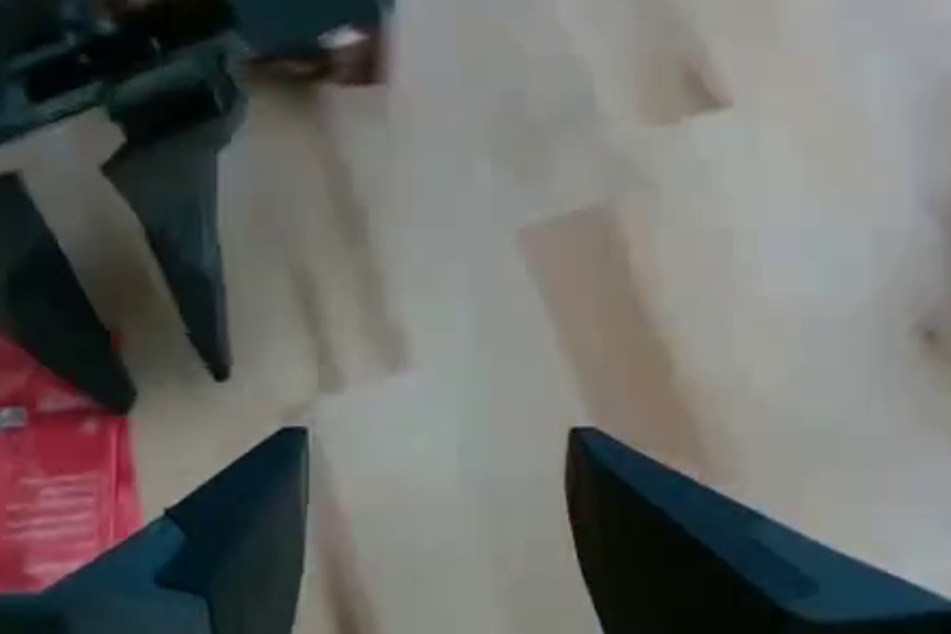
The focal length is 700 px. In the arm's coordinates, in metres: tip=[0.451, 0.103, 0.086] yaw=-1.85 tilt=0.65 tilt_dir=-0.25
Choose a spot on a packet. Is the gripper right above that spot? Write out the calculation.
Packet: pixel (42, 490)
Where the gripper would land: (432, 504)
Offset right in the image ≈ -0.109 m
Offset up in the image ≈ 0.003 m
Image right, in the arm's axes = (cos(yaw), sin(yaw)) = (cos(-1.85), sin(-1.85)) = (-0.276, -0.961)
Image up, in the arm's axes = (-sin(yaw), cos(yaw)) = (0.961, -0.276)
Move = offset right × image right + offset up × image up = -0.109 × (-0.276, -0.961) + 0.003 × (0.961, -0.276) = (0.033, 0.104) m
Goal = tip + move = (0.451, 0.103) + (0.033, 0.104) = (0.484, 0.207) m
Length of the move = √(0.033² + 0.104²) = 0.109 m
Lined up (within 0.02 m)? 0.109 ≥ 0.02, so no
